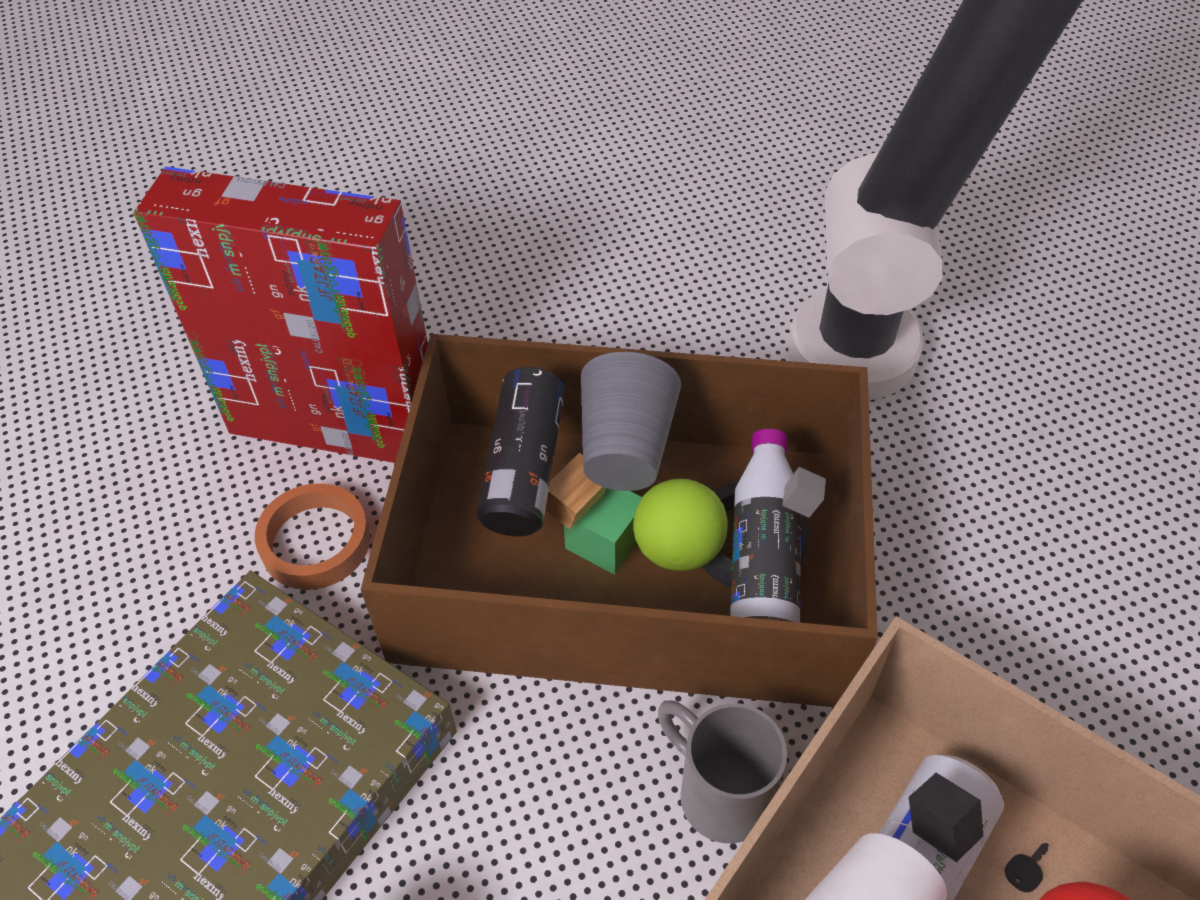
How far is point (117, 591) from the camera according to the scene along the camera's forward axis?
3.251 feet

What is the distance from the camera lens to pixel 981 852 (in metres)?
0.846

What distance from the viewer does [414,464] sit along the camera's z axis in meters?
0.960

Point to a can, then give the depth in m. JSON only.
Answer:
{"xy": [521, 452], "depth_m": 0.906}

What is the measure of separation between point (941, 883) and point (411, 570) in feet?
1.602

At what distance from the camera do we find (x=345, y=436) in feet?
3.457

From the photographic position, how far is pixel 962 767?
0.820 meters

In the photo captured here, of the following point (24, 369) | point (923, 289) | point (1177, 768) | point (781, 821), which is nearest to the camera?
point (781, 821)

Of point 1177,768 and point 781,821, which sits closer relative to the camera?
point 781,821

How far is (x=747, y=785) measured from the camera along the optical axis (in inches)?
34.53

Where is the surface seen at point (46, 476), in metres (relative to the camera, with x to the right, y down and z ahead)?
(-0.515, 0.025, 1.066)

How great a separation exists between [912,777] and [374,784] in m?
0.407

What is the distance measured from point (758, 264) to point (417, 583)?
51.2cm

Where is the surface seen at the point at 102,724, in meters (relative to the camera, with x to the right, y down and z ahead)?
(-0.373, 0.206, 0.859)

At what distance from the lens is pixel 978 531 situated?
3.344 ft

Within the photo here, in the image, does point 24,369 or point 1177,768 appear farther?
point 24,369

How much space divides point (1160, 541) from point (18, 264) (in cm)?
118.0

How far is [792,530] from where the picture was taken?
92.8cm
